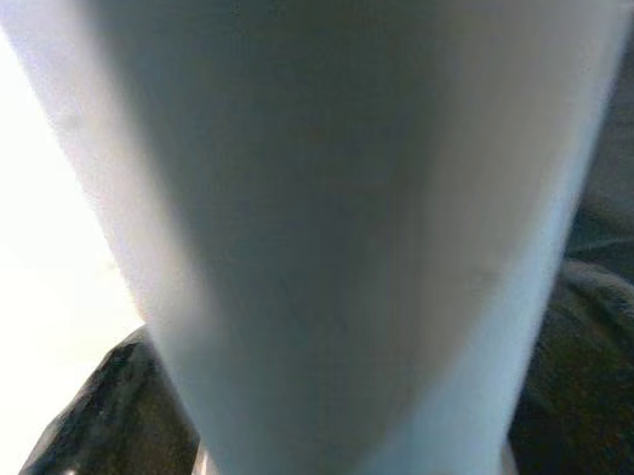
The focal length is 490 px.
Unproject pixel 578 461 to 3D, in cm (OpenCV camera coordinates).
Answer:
(3.4, 2.9, 6.4)

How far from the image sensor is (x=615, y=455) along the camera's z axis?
0.067 meters

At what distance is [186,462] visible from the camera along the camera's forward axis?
0.247ft

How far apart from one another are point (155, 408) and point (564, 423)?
0.060m

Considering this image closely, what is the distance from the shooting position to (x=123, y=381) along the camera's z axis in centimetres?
6.6

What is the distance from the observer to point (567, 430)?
69mm

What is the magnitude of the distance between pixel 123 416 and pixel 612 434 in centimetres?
6.7

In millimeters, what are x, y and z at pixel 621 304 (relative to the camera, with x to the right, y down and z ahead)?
(42, 9, 69)

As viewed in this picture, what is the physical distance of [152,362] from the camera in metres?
0.069

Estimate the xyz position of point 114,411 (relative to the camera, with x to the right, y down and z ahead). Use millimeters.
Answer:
(-27, 23, 64)

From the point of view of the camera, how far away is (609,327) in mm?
68

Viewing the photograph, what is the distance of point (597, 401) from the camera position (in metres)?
0.069

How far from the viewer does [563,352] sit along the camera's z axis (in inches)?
2.86

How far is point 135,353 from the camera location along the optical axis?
0.069m
